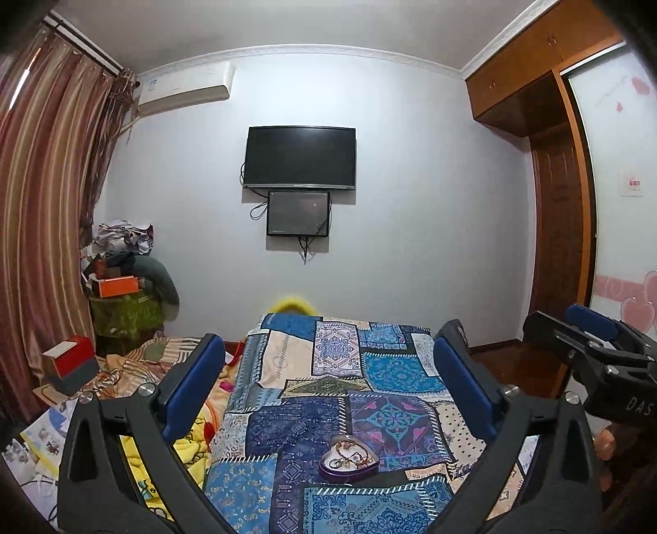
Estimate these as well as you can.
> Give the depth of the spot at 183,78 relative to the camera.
1.29 m
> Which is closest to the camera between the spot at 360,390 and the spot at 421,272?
the spot at 360,390
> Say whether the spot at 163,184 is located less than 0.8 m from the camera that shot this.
no
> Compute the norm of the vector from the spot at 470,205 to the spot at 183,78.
2.46 m
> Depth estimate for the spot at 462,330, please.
1.65 m
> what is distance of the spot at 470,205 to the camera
1.71 m
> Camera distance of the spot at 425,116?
1.61 m
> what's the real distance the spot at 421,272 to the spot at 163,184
2.02 m
